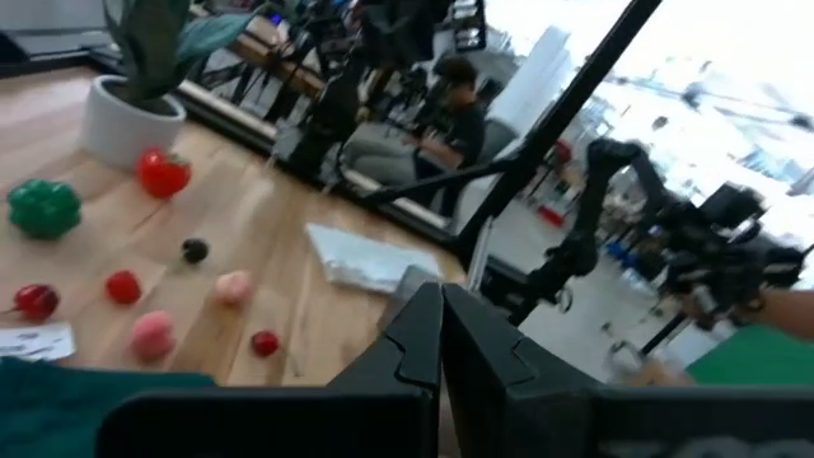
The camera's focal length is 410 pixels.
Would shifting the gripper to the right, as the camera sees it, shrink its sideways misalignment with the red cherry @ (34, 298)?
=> No
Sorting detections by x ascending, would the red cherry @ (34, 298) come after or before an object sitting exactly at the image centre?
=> Before
